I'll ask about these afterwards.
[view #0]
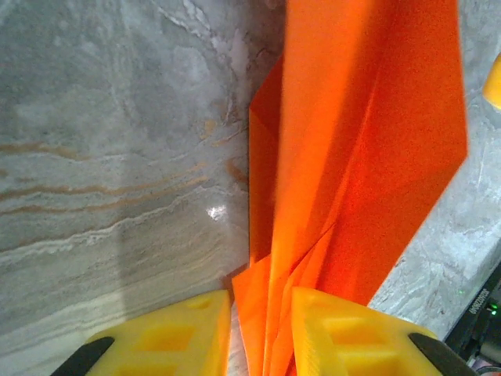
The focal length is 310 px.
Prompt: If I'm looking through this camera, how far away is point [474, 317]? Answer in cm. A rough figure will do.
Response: The z-distance from the camera to point [474, 317] is 32 cm.

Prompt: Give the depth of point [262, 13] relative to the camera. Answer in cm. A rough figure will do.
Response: Point [262, 13] lies at roughly 8 cm from the camera.

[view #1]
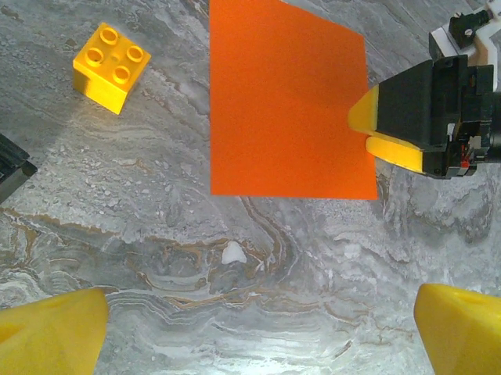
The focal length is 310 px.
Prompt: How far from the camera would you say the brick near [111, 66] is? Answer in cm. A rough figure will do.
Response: The z-distance from the camera to the brick near [111, 66] is 18 cm.

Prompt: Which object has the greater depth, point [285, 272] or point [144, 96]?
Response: Out of point [285, 272] and point [144, 96], the one further from the camera is point [285, 272].

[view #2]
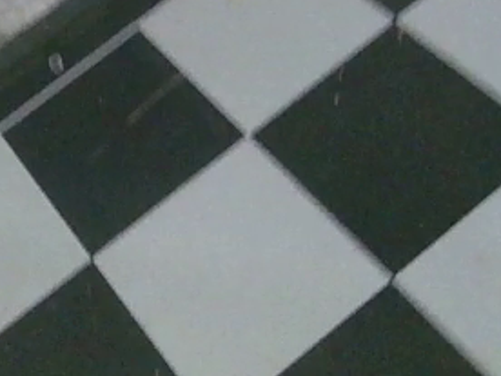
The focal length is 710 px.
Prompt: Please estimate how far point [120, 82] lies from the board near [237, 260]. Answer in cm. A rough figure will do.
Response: The estimated distance from the board near [237, 260] to point [120, 82] is 5 cm.

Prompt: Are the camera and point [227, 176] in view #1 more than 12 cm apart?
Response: Yes

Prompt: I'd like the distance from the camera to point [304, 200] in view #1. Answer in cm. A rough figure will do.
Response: The photo places point [304, 200] in view #1 at a depth of 29 cm.

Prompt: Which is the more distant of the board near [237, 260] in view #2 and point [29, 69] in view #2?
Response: Checking the board near [237, 260] in view #2 against point [29, 69] in view #2, the farther from the camera turns out to be point [29, 69] in view #2.

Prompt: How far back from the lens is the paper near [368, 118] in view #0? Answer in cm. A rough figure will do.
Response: Relative to the camera, the paper near [368, 118] in view #0 sits at a depth of 11 cm.

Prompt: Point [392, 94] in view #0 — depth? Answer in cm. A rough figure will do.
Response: Looking through the camera, point [392, 94] in view #0 is about 10 cm away.

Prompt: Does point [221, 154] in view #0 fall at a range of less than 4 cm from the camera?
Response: No

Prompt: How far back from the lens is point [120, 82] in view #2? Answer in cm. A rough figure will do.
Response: The range from the camera to point [120, 82] in view #2 is 15 cm.

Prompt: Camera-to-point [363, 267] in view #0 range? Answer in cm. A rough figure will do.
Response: The distance between the lens and point [363, 267] in view #0 is 10 cm.

